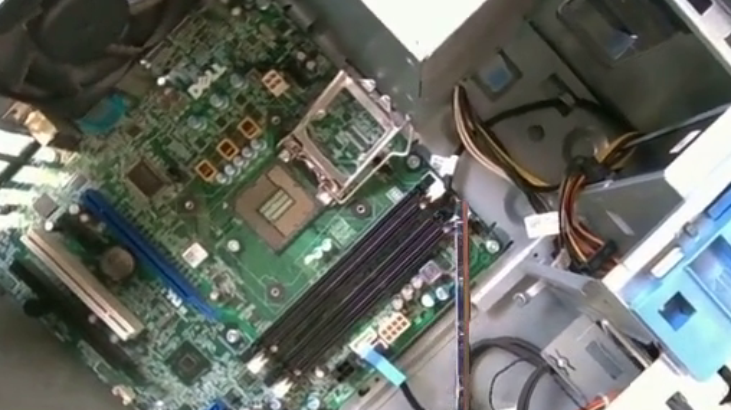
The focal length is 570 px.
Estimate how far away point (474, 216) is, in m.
0.36
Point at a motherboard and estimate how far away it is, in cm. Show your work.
Location: (236, 238)
Edge pixels: (102, 378), (389, 105)
Size in pixels = √((389 − 102)² + (378 − 105)²) = 396 px
Real size ≈ 24.9 cm
Distance = focal length × real size / size in pixels = 570 × 24.9 / 396 = 35.8 cm
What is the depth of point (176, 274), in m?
0.35
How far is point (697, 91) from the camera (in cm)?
24.5
